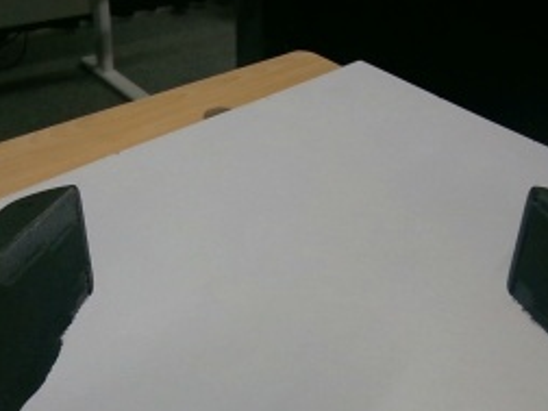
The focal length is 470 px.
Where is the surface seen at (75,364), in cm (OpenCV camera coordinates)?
(-11.4, 9.1, 26.4)

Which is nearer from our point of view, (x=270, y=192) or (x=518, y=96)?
(x=270, y=192)

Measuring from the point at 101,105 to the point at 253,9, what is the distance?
65.8 centimetres

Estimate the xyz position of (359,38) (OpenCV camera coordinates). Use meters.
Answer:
(0.243, -0.474, 1.363)

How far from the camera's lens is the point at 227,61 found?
2.23 metres

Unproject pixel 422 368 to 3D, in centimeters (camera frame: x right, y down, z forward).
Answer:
(9.7, 10.6, 30.3)

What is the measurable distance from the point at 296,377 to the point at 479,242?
0.23 metres

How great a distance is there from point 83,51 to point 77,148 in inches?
73.15

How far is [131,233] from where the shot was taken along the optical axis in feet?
1.15

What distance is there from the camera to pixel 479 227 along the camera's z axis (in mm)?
431

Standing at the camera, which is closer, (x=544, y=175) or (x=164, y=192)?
(x=164, y=192)

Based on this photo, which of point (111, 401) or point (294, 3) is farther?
point (294, 3)

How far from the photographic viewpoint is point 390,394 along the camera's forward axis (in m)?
0.28

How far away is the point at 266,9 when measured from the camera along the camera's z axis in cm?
158.8

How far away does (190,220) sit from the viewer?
373 millimetres

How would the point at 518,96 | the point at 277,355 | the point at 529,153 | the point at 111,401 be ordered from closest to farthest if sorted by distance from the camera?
the point at 111,401, the point at 277,355, the point at 529,153, the point at 518,96

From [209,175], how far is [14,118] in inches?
57.74

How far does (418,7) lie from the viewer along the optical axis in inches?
46.35

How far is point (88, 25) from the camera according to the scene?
225.9 cm

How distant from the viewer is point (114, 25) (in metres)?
2.35

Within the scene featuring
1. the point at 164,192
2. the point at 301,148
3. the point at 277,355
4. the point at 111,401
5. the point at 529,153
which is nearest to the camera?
the point at 111,401

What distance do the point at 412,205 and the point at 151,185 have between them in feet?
0.77

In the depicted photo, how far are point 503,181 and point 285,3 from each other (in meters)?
1.24
